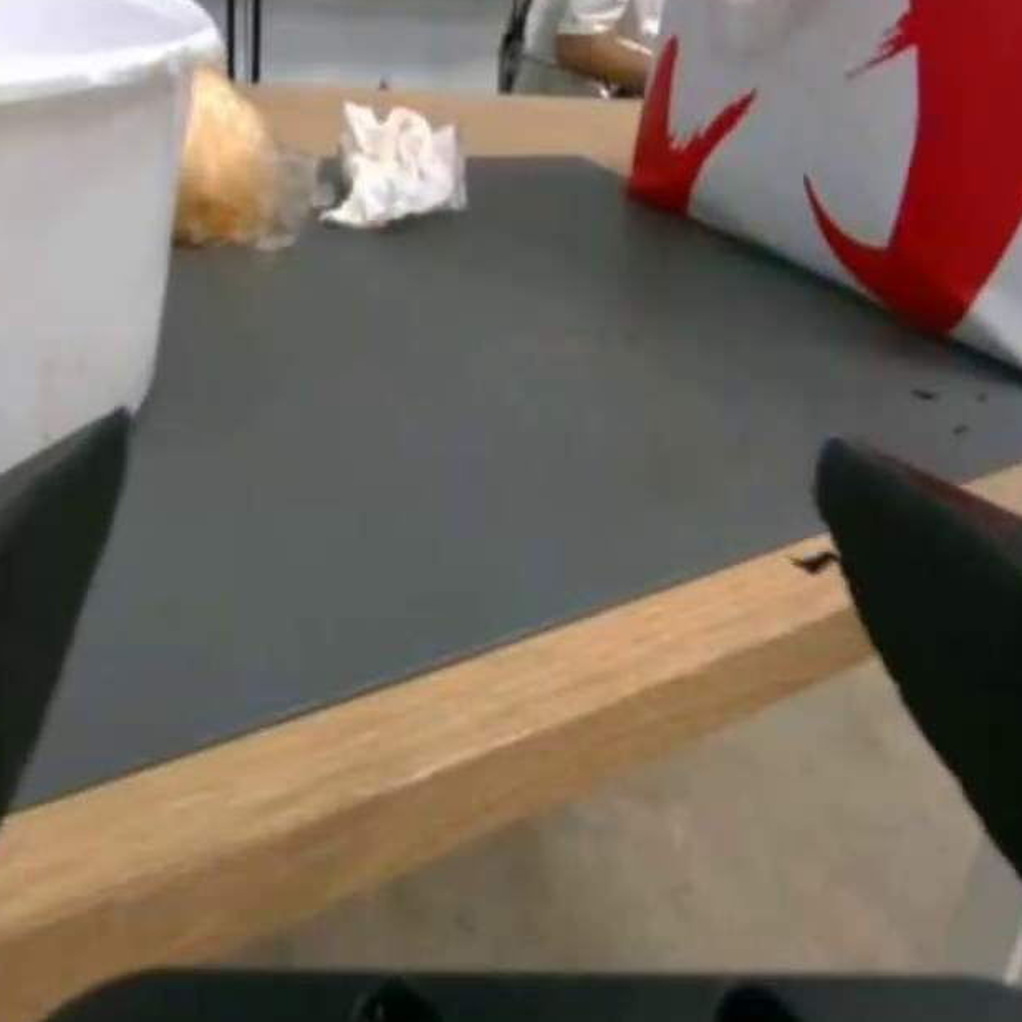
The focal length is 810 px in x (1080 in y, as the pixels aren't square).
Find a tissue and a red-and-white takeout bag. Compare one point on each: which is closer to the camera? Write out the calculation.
Tissue: at (403, 166), depth ≈ 44.8 cm
Red-and-white takeout bag: at (928, 86), depth ≈ 37.3 cm
Compare the depths: 37.3 < 44.8
Closer to the camera: red-and-white takeout bag
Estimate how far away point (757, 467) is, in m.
0.282
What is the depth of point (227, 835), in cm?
15.7
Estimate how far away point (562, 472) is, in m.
0.269
